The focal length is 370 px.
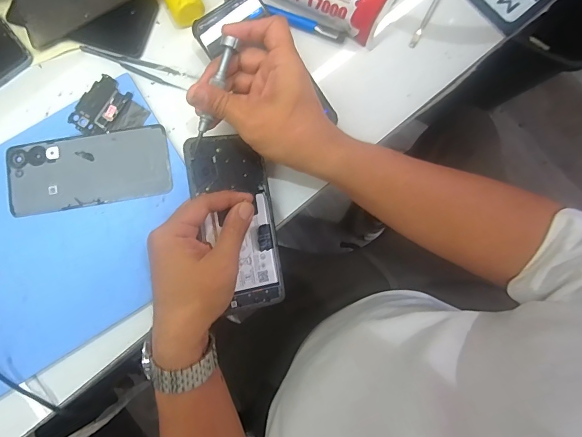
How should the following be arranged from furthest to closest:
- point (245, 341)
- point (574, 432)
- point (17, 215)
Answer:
point (245, 341) > point (17, 215) > point (574, 432)

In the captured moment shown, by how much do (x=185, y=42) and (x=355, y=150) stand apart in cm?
23.1

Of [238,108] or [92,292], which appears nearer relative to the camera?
[238,108]

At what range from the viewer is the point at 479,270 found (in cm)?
39.0

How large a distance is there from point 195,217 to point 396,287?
0.340 m

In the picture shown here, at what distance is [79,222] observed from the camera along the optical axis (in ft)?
1.164

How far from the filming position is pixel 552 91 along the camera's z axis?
129.4 centimetres

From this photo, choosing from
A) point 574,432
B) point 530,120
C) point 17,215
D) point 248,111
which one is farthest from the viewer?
point 530,120

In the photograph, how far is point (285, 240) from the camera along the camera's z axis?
3.929 ft

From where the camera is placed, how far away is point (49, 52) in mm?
378

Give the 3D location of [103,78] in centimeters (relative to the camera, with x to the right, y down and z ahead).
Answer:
(-20.1, -14.9, 37.5)

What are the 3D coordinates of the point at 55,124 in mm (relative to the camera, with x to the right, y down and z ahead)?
(-246, -98, 365)

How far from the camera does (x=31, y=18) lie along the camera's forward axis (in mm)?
373

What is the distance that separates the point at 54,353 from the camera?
34.6cm

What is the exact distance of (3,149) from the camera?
1.172ft

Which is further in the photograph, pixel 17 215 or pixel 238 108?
pixel 17 215

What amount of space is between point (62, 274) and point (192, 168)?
16.7cm

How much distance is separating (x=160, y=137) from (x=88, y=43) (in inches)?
5.45

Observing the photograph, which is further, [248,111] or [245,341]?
[245,341]

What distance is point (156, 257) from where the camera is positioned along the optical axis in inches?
11.70

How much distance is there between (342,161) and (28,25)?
14.52 inches

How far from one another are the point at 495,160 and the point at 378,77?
14.62 inches

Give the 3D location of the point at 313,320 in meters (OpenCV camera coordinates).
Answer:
(0.029, 0.139, 0.531)
